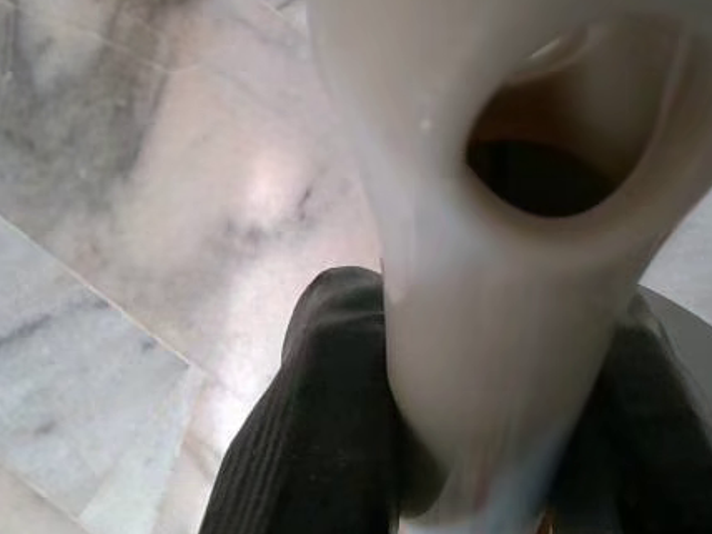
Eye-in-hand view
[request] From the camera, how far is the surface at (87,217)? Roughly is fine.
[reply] 689 mm
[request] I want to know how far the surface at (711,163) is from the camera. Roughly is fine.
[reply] 65 mm
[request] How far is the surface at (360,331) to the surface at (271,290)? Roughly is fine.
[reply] 594 mm
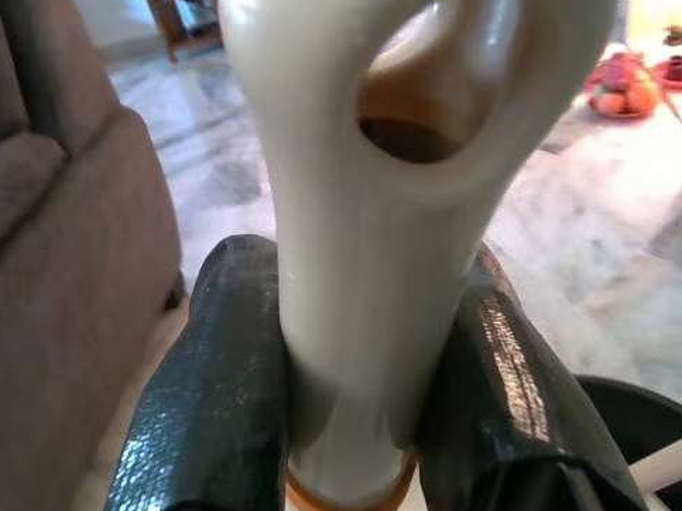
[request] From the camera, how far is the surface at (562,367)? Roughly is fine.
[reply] 84 mm
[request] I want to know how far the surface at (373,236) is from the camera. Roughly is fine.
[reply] 55 mm
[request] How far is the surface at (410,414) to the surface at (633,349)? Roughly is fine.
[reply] 961 mm
